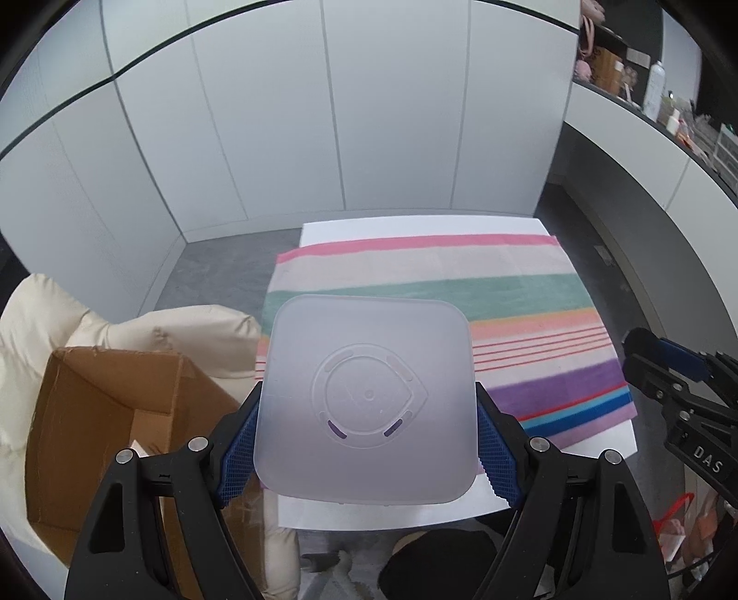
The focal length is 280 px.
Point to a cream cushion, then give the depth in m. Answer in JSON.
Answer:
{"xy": [152, 328], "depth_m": 0.365}

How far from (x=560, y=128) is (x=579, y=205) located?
2.957 ft

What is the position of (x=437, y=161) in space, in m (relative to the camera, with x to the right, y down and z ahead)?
(0.300, -0.634, 1.061)

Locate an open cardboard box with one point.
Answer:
[106,416]

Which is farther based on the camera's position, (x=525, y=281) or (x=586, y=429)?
(x=525, y=281)

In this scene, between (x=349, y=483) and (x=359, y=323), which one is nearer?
(x=349, y=483)

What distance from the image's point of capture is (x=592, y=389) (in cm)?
33.1

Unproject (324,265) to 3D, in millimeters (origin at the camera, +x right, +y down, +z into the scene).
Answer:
(-76, -83, 508)

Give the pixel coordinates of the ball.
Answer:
[639, 339]

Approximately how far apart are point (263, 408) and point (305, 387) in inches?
0.72

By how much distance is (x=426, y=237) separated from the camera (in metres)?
0.540

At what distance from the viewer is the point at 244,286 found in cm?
114.9

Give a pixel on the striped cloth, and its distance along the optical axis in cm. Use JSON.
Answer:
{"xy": [507, 296], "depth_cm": 44.5}

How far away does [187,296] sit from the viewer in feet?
3.755

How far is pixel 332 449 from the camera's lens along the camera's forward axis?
0.092 m

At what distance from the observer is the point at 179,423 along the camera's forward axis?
7.66 inches

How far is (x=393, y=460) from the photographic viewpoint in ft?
0.298

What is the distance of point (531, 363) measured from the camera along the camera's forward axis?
371 mm

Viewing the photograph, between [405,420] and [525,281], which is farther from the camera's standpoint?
[525,281]

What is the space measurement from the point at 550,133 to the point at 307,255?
1.182 metres

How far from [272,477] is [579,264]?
5.116ft

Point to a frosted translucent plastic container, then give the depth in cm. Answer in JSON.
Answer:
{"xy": [367, 397], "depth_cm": 10.0}
